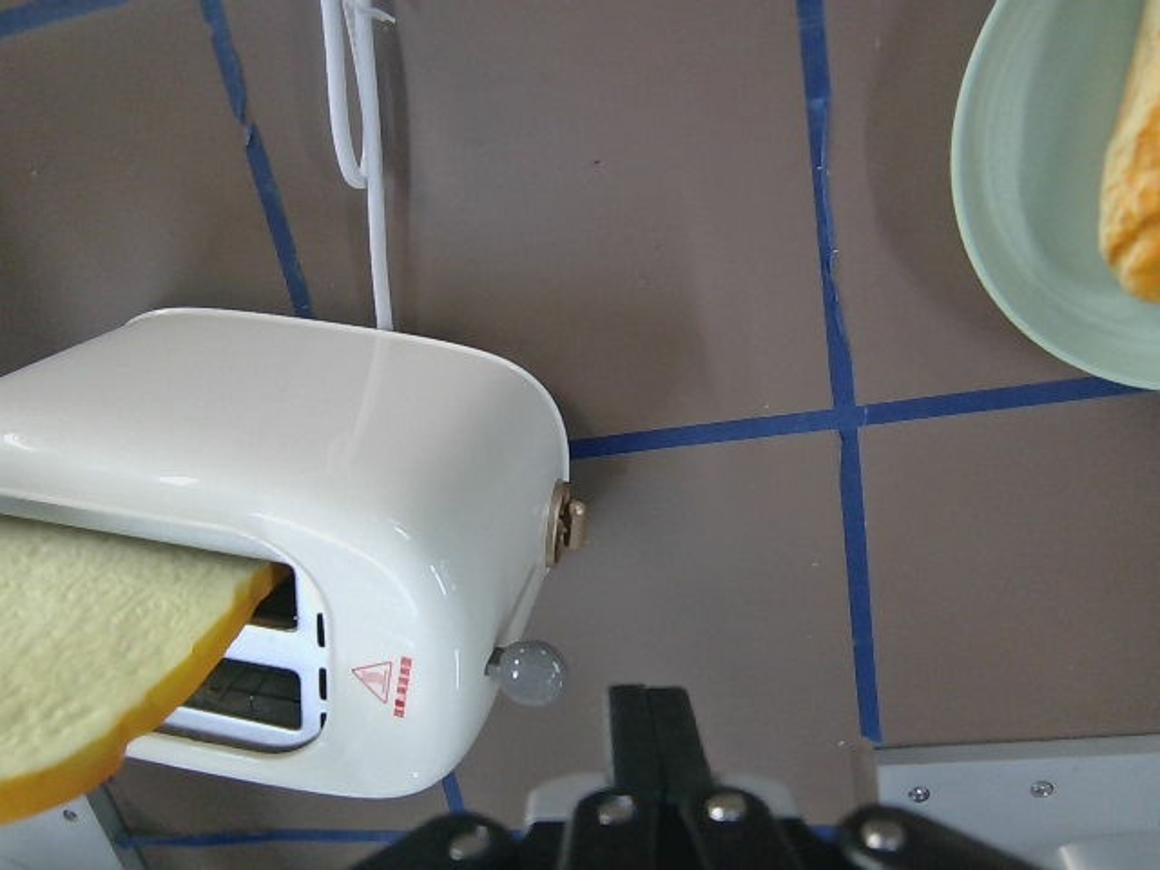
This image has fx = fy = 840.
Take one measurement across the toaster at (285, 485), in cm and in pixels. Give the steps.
Real size ≈ 19.0 cm
Opposite edges: (244, 779), (308, 322)
Apparent size = sqrt((308 - 244)^2 + (779 - 322)^2) = 461 px
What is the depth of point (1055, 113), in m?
0.316
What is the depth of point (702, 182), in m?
0.352
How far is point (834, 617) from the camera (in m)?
0.419
